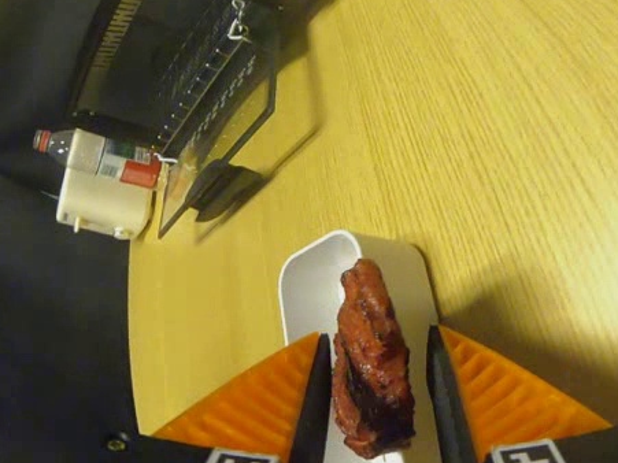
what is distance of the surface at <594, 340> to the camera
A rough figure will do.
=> 13 centimeters
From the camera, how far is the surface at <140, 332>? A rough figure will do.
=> 68 centimeters
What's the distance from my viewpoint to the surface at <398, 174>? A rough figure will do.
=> 23 centimeters
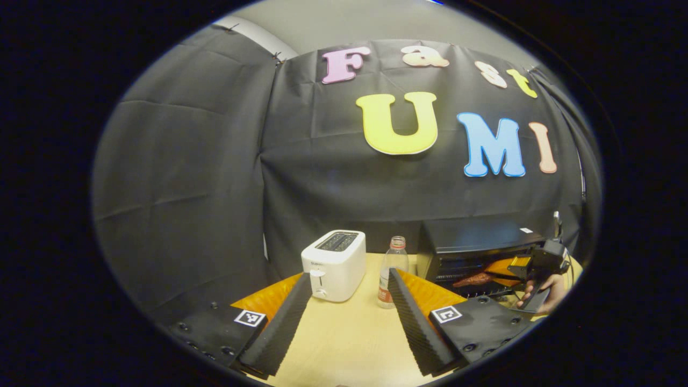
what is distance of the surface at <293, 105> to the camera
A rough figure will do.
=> 76 centimeters
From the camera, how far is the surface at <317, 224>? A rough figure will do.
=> 78 centimeters
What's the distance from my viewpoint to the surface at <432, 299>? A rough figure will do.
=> 8 centimeters
